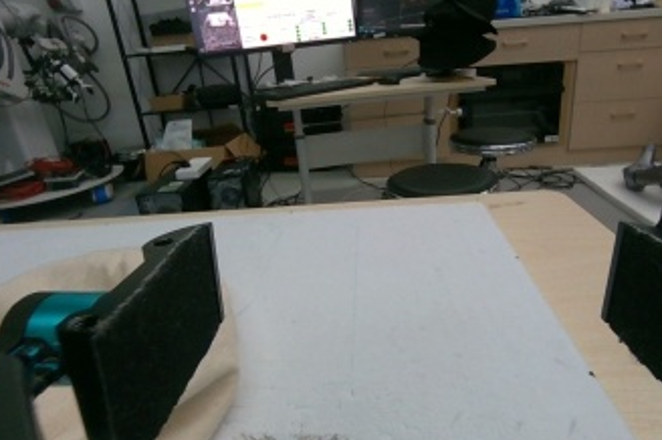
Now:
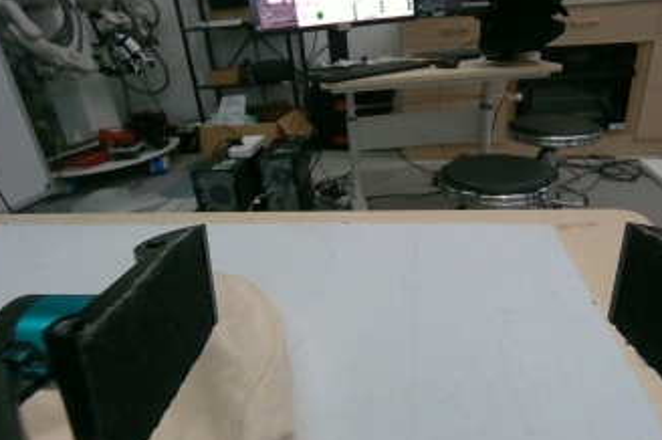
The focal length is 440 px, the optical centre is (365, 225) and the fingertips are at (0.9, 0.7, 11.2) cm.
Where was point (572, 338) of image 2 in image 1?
[497, 284]
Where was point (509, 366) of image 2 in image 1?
[441, 309]
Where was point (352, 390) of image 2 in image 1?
[295, 340]
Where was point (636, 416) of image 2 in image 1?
[551, 336]
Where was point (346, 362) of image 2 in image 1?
[290, 319]
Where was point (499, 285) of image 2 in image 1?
[434, 250]
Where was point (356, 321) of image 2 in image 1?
[300, 288]
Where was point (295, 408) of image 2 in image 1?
[241, 358]
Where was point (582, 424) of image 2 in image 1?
[504, 346]
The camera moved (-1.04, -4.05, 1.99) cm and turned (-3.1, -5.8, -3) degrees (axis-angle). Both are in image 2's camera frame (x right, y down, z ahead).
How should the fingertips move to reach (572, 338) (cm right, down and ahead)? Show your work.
Match in image 1: (497, 284)
Lens distortion: small
With the camera's turn undone = (497, 284) rotated by (3.1, 5.8, 3) degrees = (543, 270)
Disparity in y = 270 - 338 = -68 px
Pixels from centre = 270 - 225 = 45 px
Depth = (focal length * move down - pixels from centre * move ahead) / disparity = (440 * (-4.05) - 45 * 1.99) / (-68) = (-1782 - 89.55) / (-68) = -1871.55 / (-68) = 27.5 cm
Right of the camera = (x - centre x) * depth / focal length = (572 - 365) * 27.5 / 440 = 12.9 cm
Down from the camera = (y - centre y) * depth / focal length = (338 - 225) * 27.5 / 440 = 7.1 cm
Offset = (right, down, depth) - fingertips = (12.9, 7.1, 27.5) - (0.9, 0.7, 11.2) = (12.0, 6.4, 16.3) cm
Would closing now pinch that exact spot? no
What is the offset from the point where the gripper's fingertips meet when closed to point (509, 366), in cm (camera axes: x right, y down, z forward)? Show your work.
Match in image 1: (441, 309)
Lens distortion: small
With the camera's turn undone = (441, 309) rotated by (3.1, 5.8, 3) degrees = (483, 291)
Disparity in y = 291 - 366 = -75 px
Pixels from centre = 291 - 225 = 66 px
Depth = (focal length * move down - pixels from centre * move ahead) / disparity = (440 * (-4.05) - 66 * 1.99) / (-75) = (-1782 - 131.34) / (-75) = -1913.34 / (-75) = 25.5 cm
Right of the camera = (x - centre x) * depth / focal length = (509 - 365) * 25.5 / 440 = 8.3 cm
Down from the camera = (y - centre y) * depth / focal length = (366 - 225) * 25.5 / 440 = 8.2 cm
Offset = (right, down, depth) - fingertips = (8.3, 8.2, 25.5) - (0.9, 0.7, 11.2) = (7.4, 7.5, 14.3) cm
Would closing now pinch that exact spot? no
